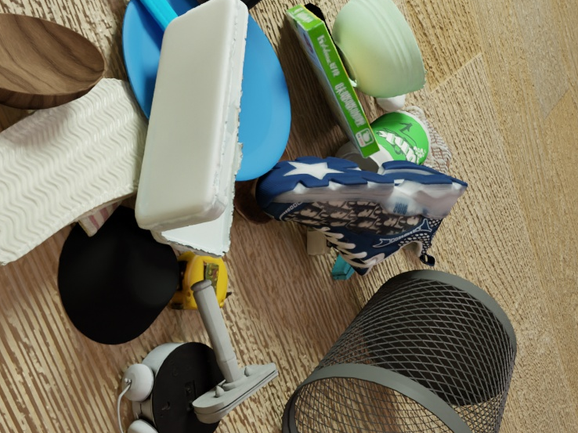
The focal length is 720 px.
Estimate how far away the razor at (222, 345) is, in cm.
66.1
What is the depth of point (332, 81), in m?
0.844
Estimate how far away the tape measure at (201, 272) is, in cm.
70.6
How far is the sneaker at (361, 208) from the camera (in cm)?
81.2
